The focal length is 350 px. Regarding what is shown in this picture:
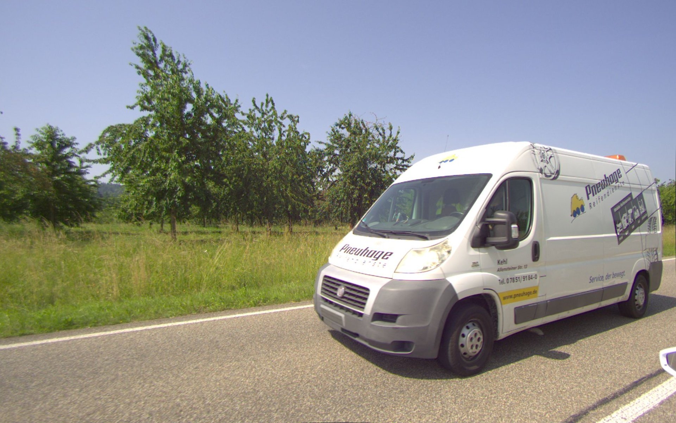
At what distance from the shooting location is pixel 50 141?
1716 centimetres

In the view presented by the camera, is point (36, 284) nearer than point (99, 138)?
Yes

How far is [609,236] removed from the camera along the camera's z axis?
4963 mm

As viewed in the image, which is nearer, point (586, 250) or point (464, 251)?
point (464, 251)

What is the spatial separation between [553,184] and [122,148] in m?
15.8

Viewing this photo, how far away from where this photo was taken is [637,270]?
18.0ft

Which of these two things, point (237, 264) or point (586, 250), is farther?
point (237, 264)

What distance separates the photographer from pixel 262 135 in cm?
1924

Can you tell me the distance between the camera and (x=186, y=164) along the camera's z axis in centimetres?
1519

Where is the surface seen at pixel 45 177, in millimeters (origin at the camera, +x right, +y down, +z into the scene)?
(-13049, -1536, 15319)

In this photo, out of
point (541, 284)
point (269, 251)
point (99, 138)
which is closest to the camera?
point (541, 284)

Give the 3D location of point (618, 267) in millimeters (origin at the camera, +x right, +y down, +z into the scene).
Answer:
(4069, 748, 5085)

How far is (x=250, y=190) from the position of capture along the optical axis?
1587cm

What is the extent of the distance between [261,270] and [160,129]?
8241mm

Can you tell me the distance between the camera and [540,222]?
4165 millimetres

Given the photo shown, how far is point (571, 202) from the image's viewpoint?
4626 mm

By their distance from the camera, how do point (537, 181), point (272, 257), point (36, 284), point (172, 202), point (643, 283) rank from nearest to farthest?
1. point (537, 181)
2. point (643, 283)
3. point (36, 284)
4. point (272, 257)
5. point (172, 202)

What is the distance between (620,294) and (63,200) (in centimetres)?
2213

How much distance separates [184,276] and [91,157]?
12217 millimetres

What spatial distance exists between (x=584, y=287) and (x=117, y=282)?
8.10 meters

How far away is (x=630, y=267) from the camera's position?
210 inches

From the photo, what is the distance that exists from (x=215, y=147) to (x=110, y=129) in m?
4.51

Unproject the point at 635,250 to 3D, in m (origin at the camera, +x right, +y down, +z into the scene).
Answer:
(4.56, 0.54, 5.37)
